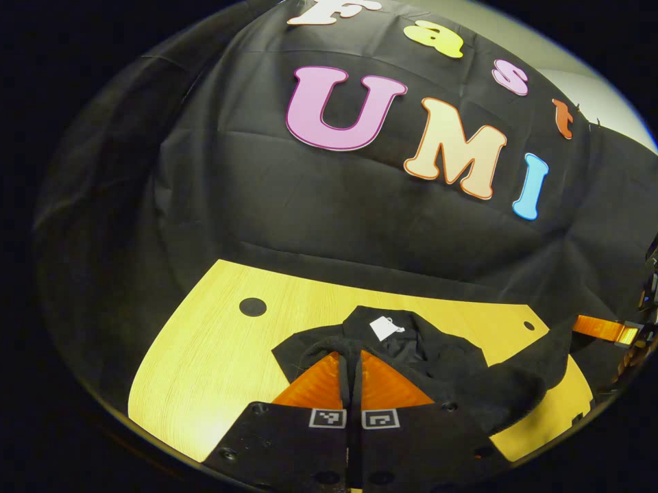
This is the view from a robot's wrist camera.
Camera-to-black garment located at (436, 356) range?
Answer:
0.32 meters.
Any idea how far the white neck label located at (385, 327) is from the black garment located at (436, 356)?
Answer:
0.12 meters.
depth of the yellow wooden table located at (210, 356)
Answer:
0.25 meters.
What's the camera's distance to the white neck label located at (385, 327)?
Answer:
0.39 meters.
Determine whether the point at (229, 375) or the point at (260, 205) is closer to the camera.
Answer:
The point at (229, 375).
I need the actual distance from the yellow wooden table located at (210, 356) to the point at (458, 312), not the on-screen one.
Answer:
0.59 meters.
What's the depth to the point at (253, 103)?
Answer:
0.47 meters.
